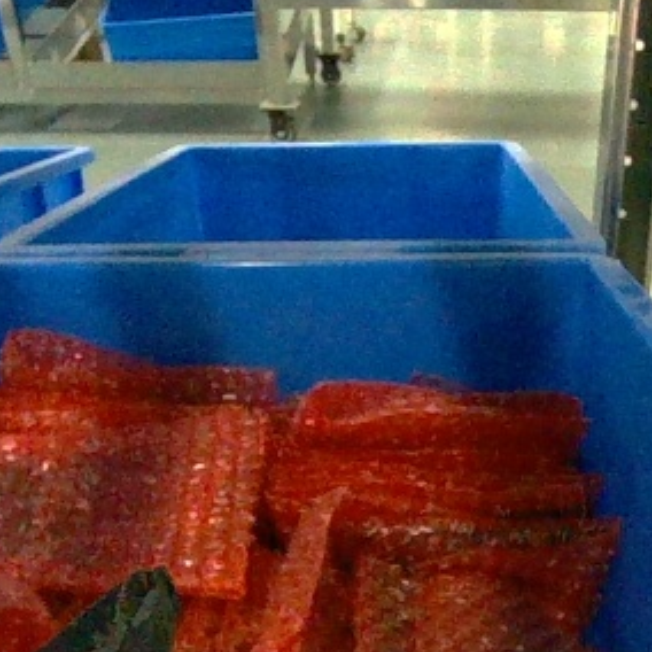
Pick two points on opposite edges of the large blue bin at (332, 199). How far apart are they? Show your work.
Real size ≈ 34.6 cm
Endpoints: (71, 202), (565, 197)
Apparent size = √((565 − 71)² + (202 − 197)²) = 494 px
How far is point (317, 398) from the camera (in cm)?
40.5
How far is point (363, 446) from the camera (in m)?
0.410
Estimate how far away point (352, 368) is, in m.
0.505
